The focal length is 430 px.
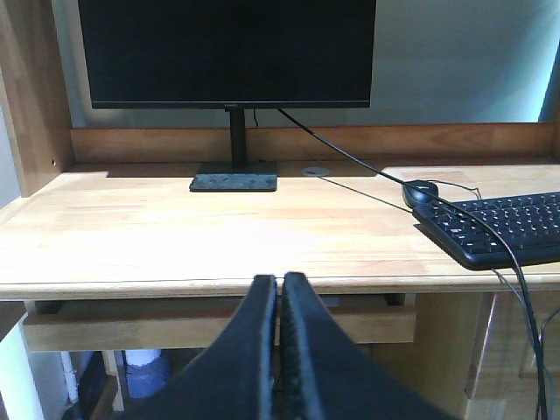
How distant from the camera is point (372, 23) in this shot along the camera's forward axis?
784 mm

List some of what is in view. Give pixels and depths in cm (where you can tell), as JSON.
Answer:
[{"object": "black cable", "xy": [352, 157]}, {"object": "black keyboard", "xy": [507, 227], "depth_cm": 61.4}, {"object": "dark monitor", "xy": [227, 52], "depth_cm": 79.0}, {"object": "black mouse", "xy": [423, 191], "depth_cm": 73.6}]

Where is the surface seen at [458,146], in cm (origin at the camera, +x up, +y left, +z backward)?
(11.1, -41.8, -101.9)

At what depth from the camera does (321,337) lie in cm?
8.4

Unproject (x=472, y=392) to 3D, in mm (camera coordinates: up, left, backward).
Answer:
(-287, -279, -633)

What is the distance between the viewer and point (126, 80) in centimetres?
80.5

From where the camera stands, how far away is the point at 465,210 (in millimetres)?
631

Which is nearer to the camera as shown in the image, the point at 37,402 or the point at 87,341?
the point at 87,341

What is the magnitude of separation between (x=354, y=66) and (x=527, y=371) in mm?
558

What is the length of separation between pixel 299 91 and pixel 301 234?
0.294 meters

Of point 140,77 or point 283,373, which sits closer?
point 283,373

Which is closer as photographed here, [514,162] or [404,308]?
[404,308]

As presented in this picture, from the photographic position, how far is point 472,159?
100.4cm

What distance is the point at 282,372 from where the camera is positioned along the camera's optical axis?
11.0 centimetres

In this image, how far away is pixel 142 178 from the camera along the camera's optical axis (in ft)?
2.964

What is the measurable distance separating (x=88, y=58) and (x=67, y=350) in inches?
19.79

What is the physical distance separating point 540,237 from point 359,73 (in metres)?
0.404

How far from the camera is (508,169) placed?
0.940 metres
